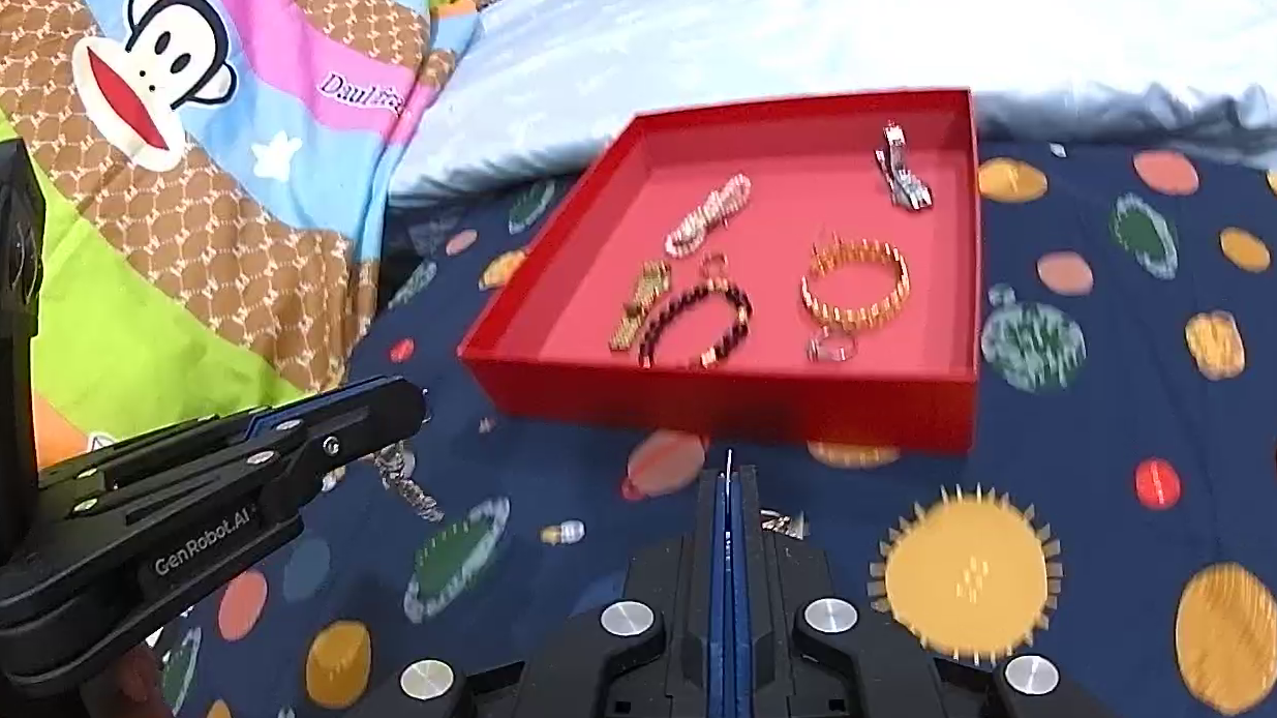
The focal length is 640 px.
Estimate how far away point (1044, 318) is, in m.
0.284
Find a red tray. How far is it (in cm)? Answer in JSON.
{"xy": [727, 399], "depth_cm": 25.8}
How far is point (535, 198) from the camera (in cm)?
51.0
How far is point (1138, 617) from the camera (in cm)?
17.7
